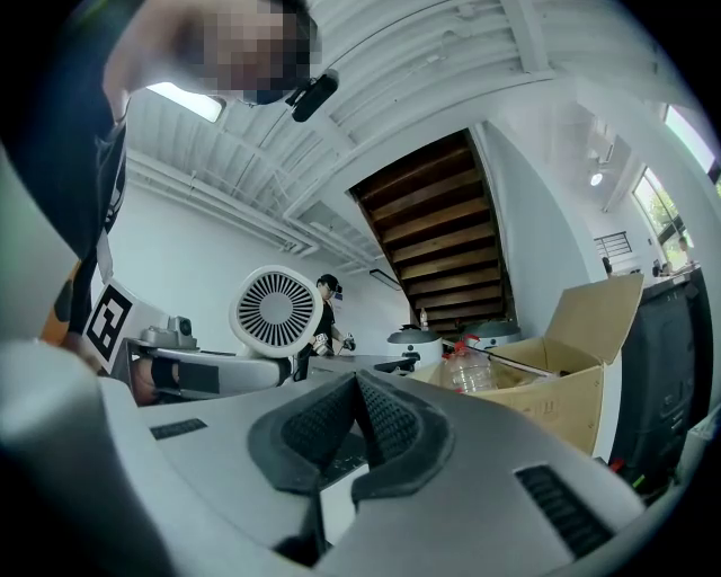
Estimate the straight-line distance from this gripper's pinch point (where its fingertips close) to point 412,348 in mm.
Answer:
1428

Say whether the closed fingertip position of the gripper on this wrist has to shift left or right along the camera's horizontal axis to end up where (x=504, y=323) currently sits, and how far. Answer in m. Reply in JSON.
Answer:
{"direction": "right", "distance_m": 1.156}

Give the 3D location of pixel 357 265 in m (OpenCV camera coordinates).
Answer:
(-0.034, -0.358, 3.127)

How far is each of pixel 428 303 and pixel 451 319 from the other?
16.99 inches

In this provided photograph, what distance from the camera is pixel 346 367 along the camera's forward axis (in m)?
0.848

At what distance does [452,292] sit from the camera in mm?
2120

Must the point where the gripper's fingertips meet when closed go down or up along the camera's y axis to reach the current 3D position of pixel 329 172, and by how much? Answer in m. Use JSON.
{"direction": "up", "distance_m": 1.044}

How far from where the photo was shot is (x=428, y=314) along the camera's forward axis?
2.433 meters

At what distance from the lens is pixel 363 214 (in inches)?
69.76

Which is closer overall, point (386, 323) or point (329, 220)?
point (329, 220)

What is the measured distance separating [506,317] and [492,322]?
3.733 feet

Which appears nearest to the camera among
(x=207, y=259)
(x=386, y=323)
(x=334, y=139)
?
(x=334, y=139)

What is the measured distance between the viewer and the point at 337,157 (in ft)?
4.590

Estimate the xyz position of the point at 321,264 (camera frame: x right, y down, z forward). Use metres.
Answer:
(-0.664, -0.358, 2.924)

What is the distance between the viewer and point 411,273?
6.877ft

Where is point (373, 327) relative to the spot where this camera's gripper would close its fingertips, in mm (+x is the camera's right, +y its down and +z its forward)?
(306, 863, 3462)

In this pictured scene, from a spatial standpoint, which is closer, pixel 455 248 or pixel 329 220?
pixel 455 248

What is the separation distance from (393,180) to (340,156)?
1.812 ft

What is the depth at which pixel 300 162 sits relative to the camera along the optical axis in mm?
1442

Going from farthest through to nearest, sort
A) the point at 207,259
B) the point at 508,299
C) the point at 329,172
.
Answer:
the point at 508,299
the point at 207,259
the point at 329,172

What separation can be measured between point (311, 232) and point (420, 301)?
1.785 m

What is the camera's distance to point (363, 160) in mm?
1234

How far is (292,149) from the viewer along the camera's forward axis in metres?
1.296

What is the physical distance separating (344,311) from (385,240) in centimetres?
164.4

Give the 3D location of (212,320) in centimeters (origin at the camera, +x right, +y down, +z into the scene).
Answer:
(-164.2, 40.2, 152.9)

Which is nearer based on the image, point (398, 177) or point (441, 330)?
point (398, 177)

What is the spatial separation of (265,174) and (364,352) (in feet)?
10.663
